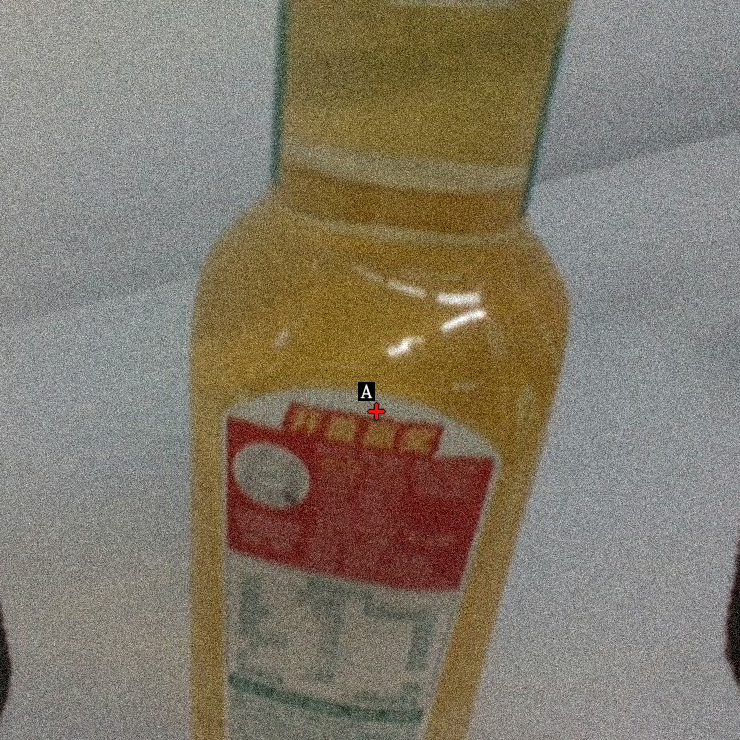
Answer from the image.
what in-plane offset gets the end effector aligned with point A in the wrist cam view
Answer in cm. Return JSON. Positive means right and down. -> {"right_cm": 0.2, "down_cm": -1.6}
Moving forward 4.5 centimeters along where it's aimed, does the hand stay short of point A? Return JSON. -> {"estimate": false}
